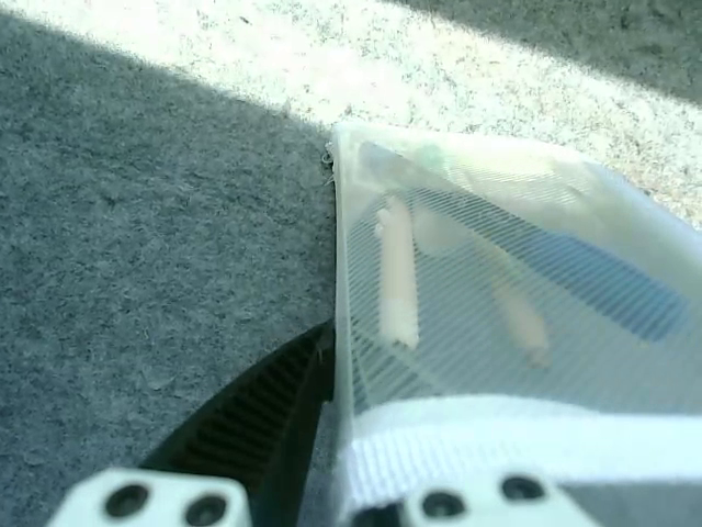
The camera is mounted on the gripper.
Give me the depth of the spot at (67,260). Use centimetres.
23.2 centimetres
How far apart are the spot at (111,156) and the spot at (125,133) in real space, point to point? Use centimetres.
1.3 centimetres
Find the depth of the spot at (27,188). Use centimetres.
22.9 centimetres
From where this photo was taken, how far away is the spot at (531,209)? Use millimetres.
235 millimetres
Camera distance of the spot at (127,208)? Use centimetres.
23.4 centimetres
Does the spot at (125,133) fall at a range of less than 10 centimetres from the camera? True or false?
False
